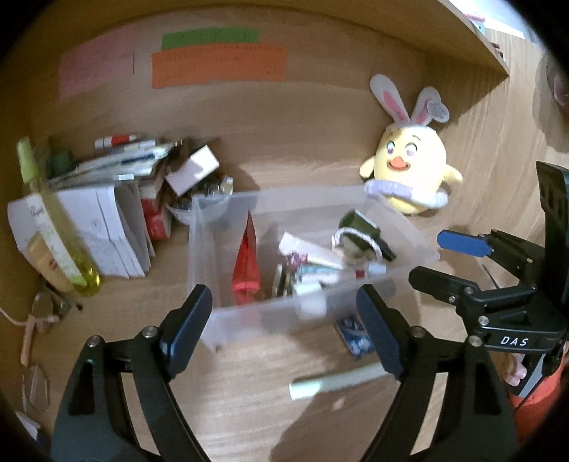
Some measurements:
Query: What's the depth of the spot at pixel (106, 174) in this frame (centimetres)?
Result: 17.6
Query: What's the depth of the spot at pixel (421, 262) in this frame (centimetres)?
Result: 19.4
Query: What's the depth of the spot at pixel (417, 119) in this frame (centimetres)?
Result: 32.6
